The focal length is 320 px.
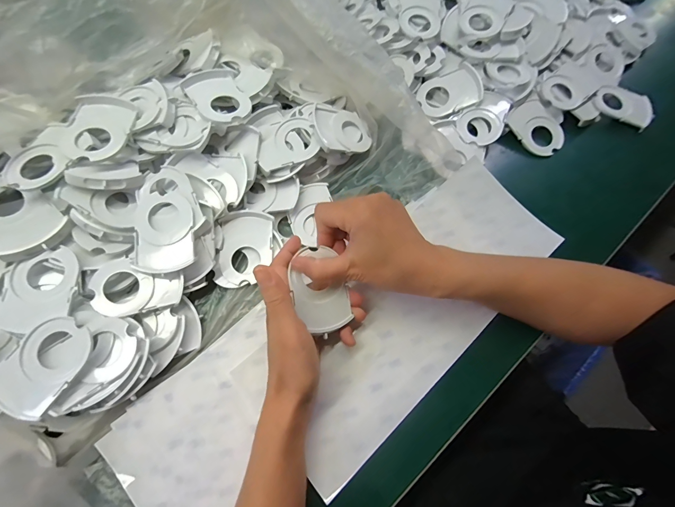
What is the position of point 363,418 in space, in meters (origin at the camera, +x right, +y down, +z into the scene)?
(0.024, 0.148, 0.283)

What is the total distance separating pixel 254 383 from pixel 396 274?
16.6 centimetres

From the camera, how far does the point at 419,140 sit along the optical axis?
1.190ft

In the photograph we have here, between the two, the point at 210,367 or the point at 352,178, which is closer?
the point at 210,367

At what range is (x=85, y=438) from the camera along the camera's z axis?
0.28 m

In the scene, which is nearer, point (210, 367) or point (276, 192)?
point (210, 367)

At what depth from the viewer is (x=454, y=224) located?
1.159 feet

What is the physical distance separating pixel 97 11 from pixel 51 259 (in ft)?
0.76

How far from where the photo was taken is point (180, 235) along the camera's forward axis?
303 millimetres

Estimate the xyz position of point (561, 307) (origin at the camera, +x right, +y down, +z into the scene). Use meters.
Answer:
(0.193, 0.046, 0.271)

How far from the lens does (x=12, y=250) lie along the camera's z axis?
10.64 inches

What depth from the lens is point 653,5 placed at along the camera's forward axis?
0.52 m

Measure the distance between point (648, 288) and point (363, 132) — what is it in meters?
0.32

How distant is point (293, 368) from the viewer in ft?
0.76

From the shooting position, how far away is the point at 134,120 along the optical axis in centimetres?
31.4

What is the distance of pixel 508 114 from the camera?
40.1cm

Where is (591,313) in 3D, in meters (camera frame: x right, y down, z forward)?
(0.214, 0.051, 0.266)

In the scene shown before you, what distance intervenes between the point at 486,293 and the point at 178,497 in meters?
0.30

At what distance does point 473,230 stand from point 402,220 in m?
0.12

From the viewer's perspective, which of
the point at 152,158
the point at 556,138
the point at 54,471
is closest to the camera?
the point at 54,471

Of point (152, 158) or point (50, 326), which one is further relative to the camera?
point (152, 158)

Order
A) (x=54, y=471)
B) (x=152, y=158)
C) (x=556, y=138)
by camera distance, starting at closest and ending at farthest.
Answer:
(x=54, y=471) → (x=152, y=158) → (x=556, y=138)

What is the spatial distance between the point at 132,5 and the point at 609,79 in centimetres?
57.6
